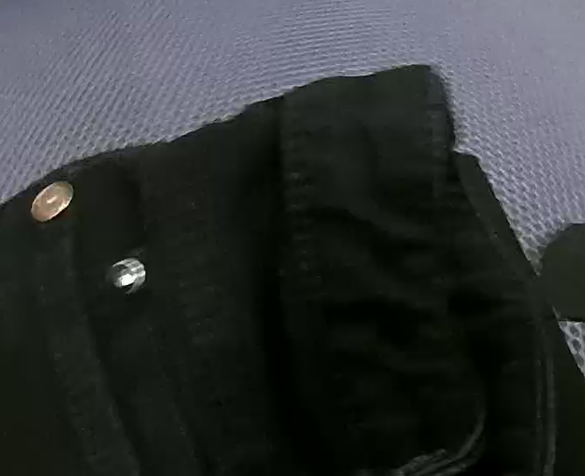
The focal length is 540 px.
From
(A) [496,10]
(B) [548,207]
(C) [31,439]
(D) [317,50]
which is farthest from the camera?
(A) [496,10]

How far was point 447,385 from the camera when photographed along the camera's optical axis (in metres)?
0.10

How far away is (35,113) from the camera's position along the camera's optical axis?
248 mm

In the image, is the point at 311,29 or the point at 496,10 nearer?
the point at 311,29

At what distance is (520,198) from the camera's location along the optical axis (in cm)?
22.6

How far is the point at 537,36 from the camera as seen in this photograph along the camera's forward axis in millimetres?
323

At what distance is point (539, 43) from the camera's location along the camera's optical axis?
318 mm

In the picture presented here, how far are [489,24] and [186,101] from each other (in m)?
0.20

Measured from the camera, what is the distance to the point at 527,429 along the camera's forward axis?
0.09 metres

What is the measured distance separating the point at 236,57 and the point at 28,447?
0.714 ft

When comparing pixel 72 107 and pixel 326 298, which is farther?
pixel 72 107

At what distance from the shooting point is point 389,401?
0.342 feet

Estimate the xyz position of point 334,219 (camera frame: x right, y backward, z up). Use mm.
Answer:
(9, -116, 4)

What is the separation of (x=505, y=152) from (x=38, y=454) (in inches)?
9.02

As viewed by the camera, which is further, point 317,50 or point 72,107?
point 317,50

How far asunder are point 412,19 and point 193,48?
133 mm

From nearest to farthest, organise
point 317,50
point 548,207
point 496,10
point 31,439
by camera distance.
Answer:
point 31,439 < point 548,207 < point 317,50 < point 496,10

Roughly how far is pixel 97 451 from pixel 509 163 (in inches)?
8.34

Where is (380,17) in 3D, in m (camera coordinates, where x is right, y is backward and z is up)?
(0.046, -0.311, 0.137)

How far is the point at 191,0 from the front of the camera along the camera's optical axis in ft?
1.03

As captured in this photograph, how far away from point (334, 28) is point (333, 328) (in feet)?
0.77

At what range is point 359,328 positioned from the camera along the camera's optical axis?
110mm

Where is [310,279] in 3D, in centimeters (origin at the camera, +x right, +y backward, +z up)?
(0.4, -11.5, -0.9)
